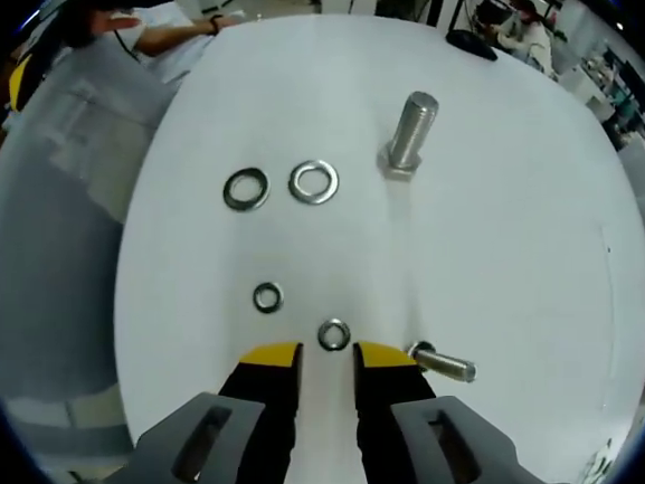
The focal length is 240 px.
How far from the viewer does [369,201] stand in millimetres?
157

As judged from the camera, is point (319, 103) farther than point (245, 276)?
Yes

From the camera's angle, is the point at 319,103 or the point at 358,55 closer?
the point at 319,103

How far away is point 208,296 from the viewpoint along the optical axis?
0.451 ft

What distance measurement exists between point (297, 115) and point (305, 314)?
0.525 feet

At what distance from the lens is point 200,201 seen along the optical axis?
15.9cm

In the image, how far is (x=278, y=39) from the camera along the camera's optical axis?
0.796ft

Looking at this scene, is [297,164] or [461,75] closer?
[297,164]

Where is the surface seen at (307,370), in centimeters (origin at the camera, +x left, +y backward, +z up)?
(0.8, -12.4, -7.5)

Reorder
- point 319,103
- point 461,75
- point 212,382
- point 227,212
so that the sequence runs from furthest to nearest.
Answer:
1. point 461,75
2. point 319,103
3. point 227,212
4. point 212,382

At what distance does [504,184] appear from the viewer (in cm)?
16.3

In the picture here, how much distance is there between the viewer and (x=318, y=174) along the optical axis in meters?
0.163

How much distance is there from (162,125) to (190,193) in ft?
0.382

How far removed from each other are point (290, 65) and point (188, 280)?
0.245 meters

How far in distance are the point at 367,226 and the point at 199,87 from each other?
25.2 cm

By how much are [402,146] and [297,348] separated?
13.1 cm

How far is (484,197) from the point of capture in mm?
158

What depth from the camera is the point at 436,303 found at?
13.5 cm

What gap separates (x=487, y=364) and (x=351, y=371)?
99mm

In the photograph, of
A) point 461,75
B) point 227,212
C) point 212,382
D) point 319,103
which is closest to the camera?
point 212,382

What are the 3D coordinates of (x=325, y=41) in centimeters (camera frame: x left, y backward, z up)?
(-0.6, -23.5, 26.9)

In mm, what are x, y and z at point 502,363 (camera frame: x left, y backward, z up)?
(-131, -118, -89)

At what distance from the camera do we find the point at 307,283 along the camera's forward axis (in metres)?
0.140
